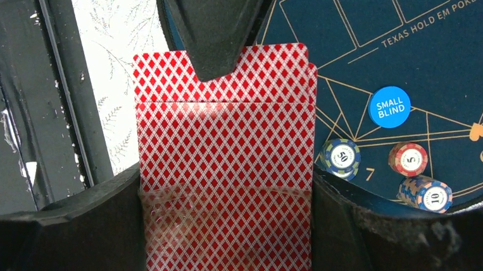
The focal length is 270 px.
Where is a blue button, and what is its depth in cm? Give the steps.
Pixel: (390, 100)
Endpoints: (369, 107), (410, 107)
Size in the image = 410 − 369 = 41 px
Actual size ≈ 5.0 cm
Distance from the camera = focal length × actual size / size in the image = 270 × 5.0 / 41 = 32.9 cm
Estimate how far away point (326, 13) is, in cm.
31.7
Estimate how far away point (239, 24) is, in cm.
8.5
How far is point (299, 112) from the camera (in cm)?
9.7
